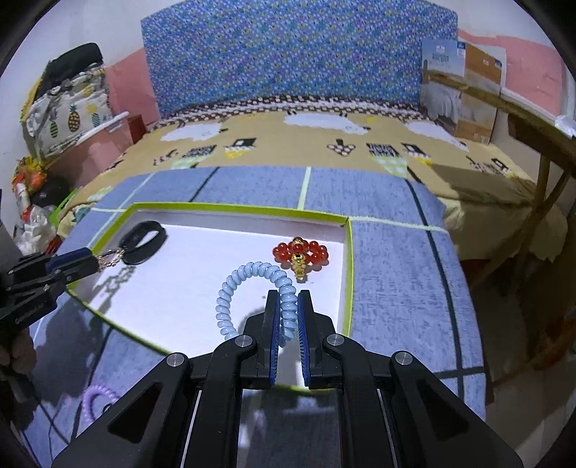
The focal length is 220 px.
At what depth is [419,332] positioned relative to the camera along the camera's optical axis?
144 mm

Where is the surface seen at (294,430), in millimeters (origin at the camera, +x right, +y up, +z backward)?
(5, -123, -105)

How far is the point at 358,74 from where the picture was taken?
3.091ft

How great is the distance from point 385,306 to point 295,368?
0.088 metres

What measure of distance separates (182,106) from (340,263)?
1.476 metres

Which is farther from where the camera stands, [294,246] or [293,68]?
[293,68]

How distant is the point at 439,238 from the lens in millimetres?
213

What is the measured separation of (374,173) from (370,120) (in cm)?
68.7

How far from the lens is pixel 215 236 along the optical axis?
0.236m

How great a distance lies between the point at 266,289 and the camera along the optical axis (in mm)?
185

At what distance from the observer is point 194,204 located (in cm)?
23.3

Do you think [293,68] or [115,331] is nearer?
[115,331]

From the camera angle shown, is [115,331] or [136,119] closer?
[115,331]

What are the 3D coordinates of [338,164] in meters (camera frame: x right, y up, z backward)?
(0.123, 0.183, -0.492)

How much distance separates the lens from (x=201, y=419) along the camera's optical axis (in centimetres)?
4.1

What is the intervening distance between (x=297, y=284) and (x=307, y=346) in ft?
0.364

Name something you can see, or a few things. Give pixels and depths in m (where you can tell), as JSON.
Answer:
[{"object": "red bead charm", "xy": [301, 254], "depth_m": 0.177}, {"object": "green tray", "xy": [347, 274], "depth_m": 0.164}, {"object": "pale blue coil bracelet", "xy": [252, 288]}]

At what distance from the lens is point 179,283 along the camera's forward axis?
19.3 centimetres
